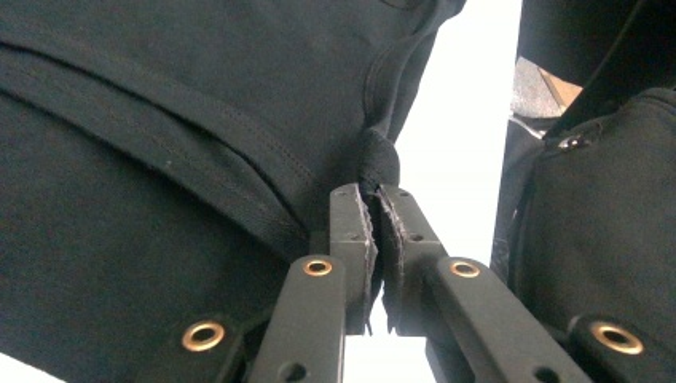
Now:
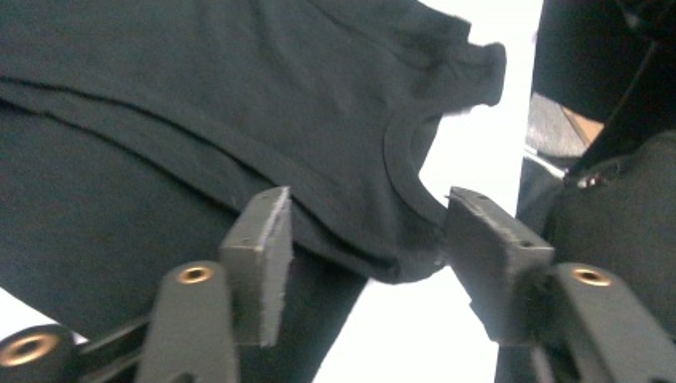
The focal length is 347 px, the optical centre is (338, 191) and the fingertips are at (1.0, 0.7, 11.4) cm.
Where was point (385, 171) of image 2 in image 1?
[364, 120]
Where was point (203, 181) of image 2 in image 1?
[138, 145]
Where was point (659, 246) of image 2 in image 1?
[638, 209]
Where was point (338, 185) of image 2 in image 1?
[306, 145]
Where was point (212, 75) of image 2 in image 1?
[154, 16]
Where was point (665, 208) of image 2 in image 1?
[646, 169]
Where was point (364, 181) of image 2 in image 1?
[338, 135]
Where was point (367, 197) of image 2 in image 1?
[340, 157]
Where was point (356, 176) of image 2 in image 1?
[329, 130]
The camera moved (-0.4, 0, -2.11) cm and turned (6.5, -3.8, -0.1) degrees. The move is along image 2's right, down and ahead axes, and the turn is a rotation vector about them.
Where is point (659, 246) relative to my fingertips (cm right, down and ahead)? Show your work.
Same point in image 1: (638, 209)
Lens distortion: small
Without the rotation = (638, 209) rotated by (-6.5, 3.8, 0.1) degrees = (685, 252)
Disparity in x = 685 − 659 = 26 px
Pixels from centre = 685 − 338 = 347 px
Depth = (focal length × move right − pixels from centre × move ahead) / disparity = (347 × (-0.4) − 347 × (-2.11)) / 26 = (-138.8 − (-732.17)) / 26 = 593.37 / 26 = 22.8 cm
Right of the camera ≈ 21.3 cm
Down from the camera ≈ 3.6 cm
Offset = (right, down, depth) − fingertips = (21.3, 3.6, 22.8) − (1.0, 0.7, 11.4) = (20.3, 2.9, 11.4) cm
Would closing now pinch that exact spot? no
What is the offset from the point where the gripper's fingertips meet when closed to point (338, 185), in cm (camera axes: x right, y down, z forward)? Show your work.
Same point in image 1: (306, 145)
Lens distortion: small
Without the rotation = (306, 145) rotated by (-6.5, 3.8, 0.1) degrees = (329, 185)
Disparity in x = 329 − 338 = -9 px, too small to triangulate
Depth by eye ≈ 17.8 cm
Right of the camera = (x − centre x) × depth / focal length = (338 − 338) × 17.8 / 347 = 0.0 cm
Down from the camera = (y − centre y) × depth / focal length = (185 − 191) × 17.8 / 347 = -0.3 cm
Offset = (right, down, depth) − fingertips = (0.0, -0.3, 17.8) − (1.0, 0.7, 11.4) = (-1.0, -1.0, 6.4) cm
Would closing now pinch that exact spot? no
